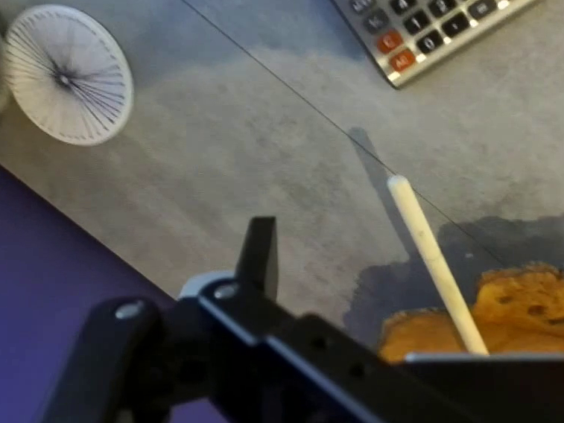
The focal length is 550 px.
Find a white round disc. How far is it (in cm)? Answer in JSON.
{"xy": [67, 74], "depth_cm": 40.2}
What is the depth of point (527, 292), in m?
0.33
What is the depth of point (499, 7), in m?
0.30
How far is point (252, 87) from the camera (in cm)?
37.4
